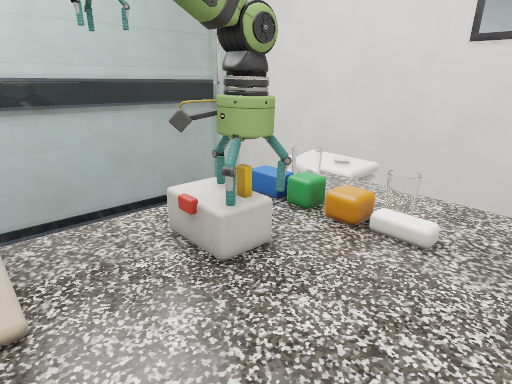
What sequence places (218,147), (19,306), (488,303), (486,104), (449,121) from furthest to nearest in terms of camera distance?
(449,121) → (486,104) → (218,147) → (488,303) → (19,306)

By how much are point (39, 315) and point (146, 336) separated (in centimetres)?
12.6

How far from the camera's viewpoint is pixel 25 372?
0.287 m

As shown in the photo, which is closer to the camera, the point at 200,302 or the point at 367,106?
the point at 200,302

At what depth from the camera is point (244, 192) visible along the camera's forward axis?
1.601ft

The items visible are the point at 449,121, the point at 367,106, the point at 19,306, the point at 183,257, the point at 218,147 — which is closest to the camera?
the point at 19,306

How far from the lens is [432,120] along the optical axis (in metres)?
1.864

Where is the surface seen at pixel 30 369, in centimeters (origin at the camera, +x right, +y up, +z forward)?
(-19.6, -15.4, 29.0)

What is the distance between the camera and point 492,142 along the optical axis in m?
1.680

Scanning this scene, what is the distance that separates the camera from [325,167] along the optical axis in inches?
50.12

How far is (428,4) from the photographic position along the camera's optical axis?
175.9 cm

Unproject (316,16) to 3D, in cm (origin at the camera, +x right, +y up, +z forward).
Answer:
(41.0, 118.8, 226.1)

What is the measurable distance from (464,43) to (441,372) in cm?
187.6

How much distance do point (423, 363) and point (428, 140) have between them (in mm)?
1857

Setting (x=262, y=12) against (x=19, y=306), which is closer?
(x=19, y=306)

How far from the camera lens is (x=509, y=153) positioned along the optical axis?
1638 mm

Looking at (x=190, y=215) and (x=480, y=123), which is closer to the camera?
(x=190, y=215)

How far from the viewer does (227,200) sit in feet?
1.493

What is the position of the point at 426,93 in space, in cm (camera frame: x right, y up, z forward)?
(94.8, 54.8, 185.7)

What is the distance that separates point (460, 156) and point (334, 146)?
2.634 ft

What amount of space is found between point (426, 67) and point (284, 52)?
1.068 meters

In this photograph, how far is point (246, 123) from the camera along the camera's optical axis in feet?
1.449

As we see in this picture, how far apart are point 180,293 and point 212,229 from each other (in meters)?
0.097
